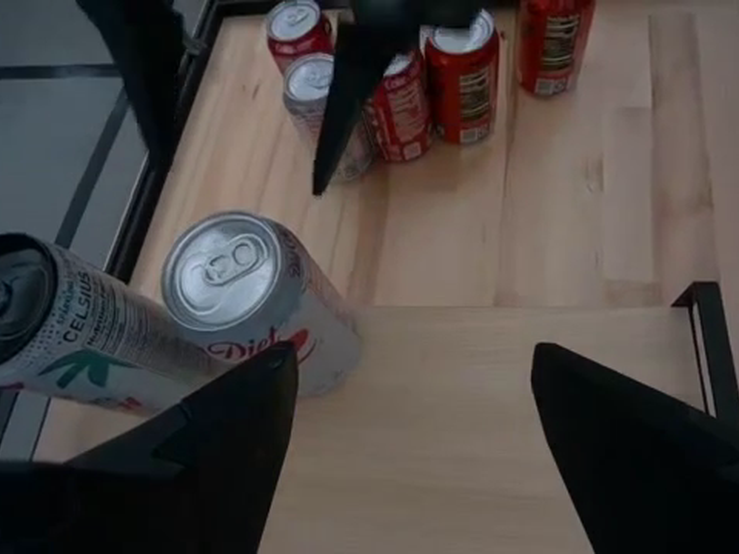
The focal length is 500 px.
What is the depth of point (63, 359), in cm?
17.8
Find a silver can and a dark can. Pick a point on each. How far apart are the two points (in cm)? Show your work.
Silver can: at (37, 325), depth: about 16.8 cm
Dark can: at (297, 23), depth: about 46.2 cm
Difference in the image plane: about 25.9 cm
Depth difference = 46.2 - 16.8 = 29.4 cm
Distance = sqrt(difference in the image plane^2 + depth difference^2) = sqrt(25.9^2 + 29.4^2) = 39.2 cm
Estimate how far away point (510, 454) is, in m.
0.264
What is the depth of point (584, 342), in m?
0.278
